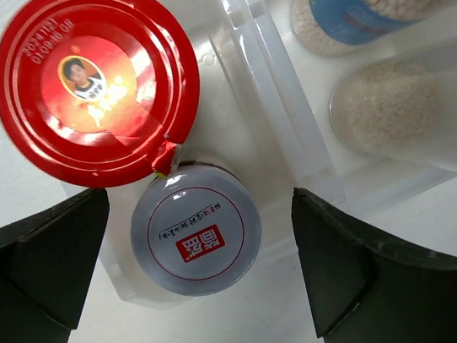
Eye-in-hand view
So is the red-lidded brown jar at (94, 82) left of the fingers, or right of them? Left.
Should the hand be moved left or right to match up with the white tray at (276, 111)? Right.
What is the fingertip distance to the tiny grey-lidded jar at (195, 228)? Report lengths in inches. 0.6 inches.
How far should I advance the hand so its fingertips are level with the white tray? Report lengths in inches. 1.6 inches.
